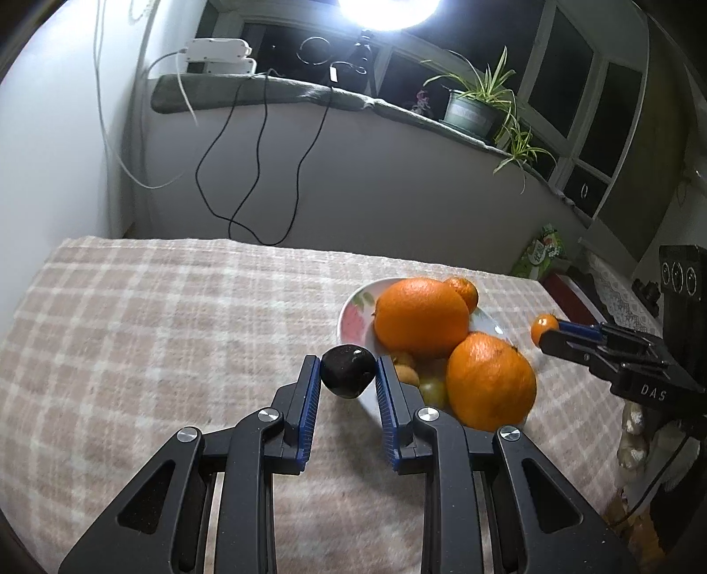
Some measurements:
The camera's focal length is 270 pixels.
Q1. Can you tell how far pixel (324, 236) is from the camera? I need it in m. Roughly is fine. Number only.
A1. 0.63

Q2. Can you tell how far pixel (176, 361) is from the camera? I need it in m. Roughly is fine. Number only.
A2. 0.16

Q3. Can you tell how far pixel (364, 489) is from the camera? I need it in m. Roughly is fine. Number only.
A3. 0.13

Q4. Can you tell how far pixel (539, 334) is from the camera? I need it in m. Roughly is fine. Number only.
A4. 0.16

